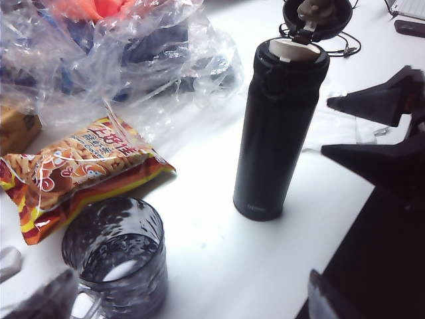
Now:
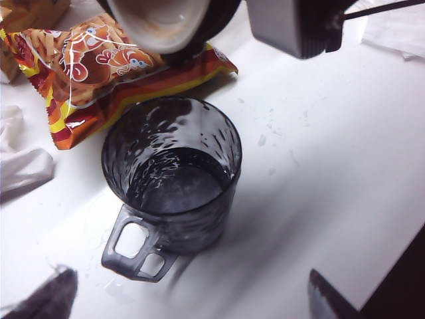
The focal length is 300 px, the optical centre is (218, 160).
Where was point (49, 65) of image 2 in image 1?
[24, 180]
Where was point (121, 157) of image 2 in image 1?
[77, 245]
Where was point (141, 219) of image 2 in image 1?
[90, 288]
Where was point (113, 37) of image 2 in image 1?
[75, 156]
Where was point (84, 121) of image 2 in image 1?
[49, 221]
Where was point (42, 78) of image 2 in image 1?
[16, 190]
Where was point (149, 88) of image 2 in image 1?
[103, 190]
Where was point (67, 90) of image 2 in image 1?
[37, 198]
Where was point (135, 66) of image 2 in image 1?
[92, 176]
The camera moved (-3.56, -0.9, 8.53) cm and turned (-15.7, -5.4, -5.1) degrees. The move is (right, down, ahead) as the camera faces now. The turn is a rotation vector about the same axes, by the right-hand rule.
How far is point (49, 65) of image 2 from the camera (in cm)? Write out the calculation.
Match in image 1: (24, 180)
Lens distortion: small
With the camera's turn undone = (24, 180) rotated by (15.7, 5.4, 5.1) degrees = (60, 82)
Disparity in y = 82 - 65 = 17 px
Pixels from centre = 82 - 160 = -78 px
Depth = (focal length * move down - pixels from centre * move ahead) / disparity = (300 * (-0.9) - (-78) * 8.53) / 17 = (-270 - (-665.34)) / 17 = 395.34 / 17 = 23.3 cm
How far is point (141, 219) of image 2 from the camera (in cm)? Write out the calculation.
Match in image 1: (90, 288)
Lens distortion: small
With the camera's turn undone = (90, 288) rotated by (15.7, 5.4, 5.1) degrees = (123, 187)
Disparity in y = 187 - 219 = -32 px
Pixels from centre = 187 - 160 = 27 px
Depth = (focal length * move down - pixels from centre * move ahead) / disparity = (300 * (-0.9) - 27 * 8.53) / (-32) = (-270 - 230.31) / (-32) = -500.31 / (-32) = 15.6 cm
